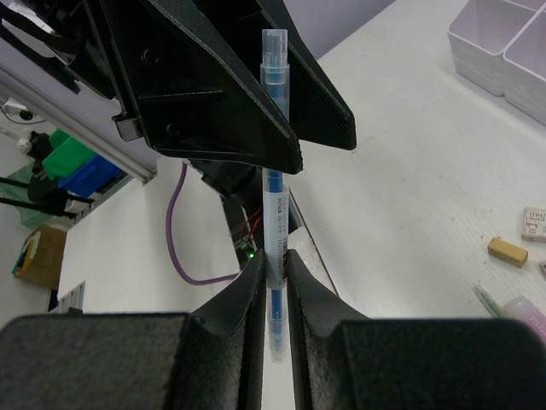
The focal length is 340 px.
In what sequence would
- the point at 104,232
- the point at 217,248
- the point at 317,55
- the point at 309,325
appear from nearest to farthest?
1. the point at 309,325
2. the point at 217,248
3. the point at 317,55
4. the point at 104,232

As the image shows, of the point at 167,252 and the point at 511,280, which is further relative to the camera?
the point at 167,252

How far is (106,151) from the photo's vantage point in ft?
2.319

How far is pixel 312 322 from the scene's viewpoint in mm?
73

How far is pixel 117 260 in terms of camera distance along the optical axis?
706 millimetres

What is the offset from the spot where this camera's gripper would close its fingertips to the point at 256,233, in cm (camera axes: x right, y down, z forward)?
(-3.5, 1.9, 37.9)

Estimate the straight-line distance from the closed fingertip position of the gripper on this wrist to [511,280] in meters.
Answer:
0.300

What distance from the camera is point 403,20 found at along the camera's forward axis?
1.942 feet

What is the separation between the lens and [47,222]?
2.393 metres

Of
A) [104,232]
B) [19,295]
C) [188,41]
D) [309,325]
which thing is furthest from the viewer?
[19,295]

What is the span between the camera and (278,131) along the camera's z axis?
0.337 ft

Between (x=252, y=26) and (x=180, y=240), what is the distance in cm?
54.2

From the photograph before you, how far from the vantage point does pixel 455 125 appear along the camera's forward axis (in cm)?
44.3

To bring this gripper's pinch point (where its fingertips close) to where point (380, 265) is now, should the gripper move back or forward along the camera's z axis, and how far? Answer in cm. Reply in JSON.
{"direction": "forward", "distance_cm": 26.0}

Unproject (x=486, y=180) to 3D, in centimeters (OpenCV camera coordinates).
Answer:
(24.2, -3.5, 38.9)

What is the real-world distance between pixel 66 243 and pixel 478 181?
0.917m

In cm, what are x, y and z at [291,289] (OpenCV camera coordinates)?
(0.4, 2.7, 11.5)

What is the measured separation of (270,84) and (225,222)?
19.41 inches

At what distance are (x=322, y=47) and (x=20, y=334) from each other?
76.7 centimetres

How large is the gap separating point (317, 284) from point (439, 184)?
37.1 cm

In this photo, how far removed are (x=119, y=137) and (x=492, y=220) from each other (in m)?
0.691

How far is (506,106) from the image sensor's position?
1.374ft

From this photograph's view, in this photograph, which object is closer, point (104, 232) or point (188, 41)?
point (188, 41)

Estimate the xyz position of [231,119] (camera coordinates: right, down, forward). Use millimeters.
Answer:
(-16, -31, 113)

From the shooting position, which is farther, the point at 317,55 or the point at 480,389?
the point at 317,55

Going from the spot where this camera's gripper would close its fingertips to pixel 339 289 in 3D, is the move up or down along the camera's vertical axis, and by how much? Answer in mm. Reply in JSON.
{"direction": "down", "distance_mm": 81}

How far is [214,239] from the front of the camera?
583 millimetres
